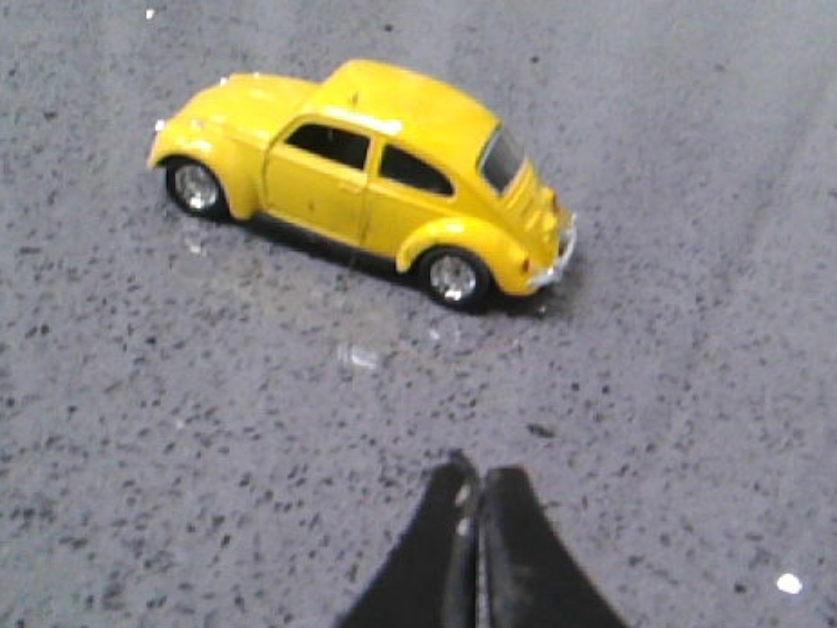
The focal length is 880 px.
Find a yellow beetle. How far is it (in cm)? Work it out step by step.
Location: (380, 158)
Edges: (189, 102), (574, 240)
Span in pixels = √((574 - 189)² + (240 - 102)²) = 409 px
Physical span ≈ 10.4 cm
Distance = focal length × physical span / span in pixels = 880 × 10.4 / 409 = 22.4 cm
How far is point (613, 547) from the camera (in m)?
0.171
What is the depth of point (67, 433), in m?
0.165
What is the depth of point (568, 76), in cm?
35.4
